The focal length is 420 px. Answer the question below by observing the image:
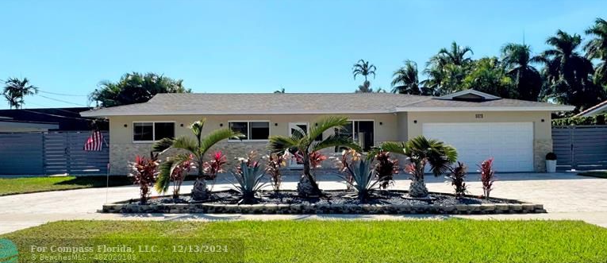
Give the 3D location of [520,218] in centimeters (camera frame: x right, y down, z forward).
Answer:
(416, 166, 799)

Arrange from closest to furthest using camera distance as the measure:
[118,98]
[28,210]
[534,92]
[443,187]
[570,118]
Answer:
[28,210], [443,187], [570,118], [118,98], [534,92]

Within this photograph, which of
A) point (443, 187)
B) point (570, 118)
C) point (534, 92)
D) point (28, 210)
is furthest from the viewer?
point (534, 92)

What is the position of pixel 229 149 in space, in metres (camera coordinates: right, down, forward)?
(-3.07, 0.76, 17.38)

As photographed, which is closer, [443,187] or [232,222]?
[232,222]

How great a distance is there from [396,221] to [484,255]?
7.70ft

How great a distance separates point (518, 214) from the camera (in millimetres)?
8476

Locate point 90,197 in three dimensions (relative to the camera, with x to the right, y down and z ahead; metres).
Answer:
(-5.83, 1.80, 11.42)

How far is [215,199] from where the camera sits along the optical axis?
32.2 ft

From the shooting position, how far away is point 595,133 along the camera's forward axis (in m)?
18.1

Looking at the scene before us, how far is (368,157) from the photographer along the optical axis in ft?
31.8

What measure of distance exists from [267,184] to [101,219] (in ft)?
18.3

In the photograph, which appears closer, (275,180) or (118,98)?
(275,180)

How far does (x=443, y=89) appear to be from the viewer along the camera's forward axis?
3519cm

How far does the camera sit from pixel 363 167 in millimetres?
9645

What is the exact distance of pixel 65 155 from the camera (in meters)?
18.0

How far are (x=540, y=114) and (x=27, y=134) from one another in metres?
21.8

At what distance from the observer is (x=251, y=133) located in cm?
1791

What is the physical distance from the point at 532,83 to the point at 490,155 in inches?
1005

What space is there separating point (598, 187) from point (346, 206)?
8471 mm

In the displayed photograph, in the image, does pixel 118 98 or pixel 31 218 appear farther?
pixel 118 98

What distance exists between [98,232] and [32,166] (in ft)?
46.5

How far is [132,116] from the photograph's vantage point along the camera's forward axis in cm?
1724
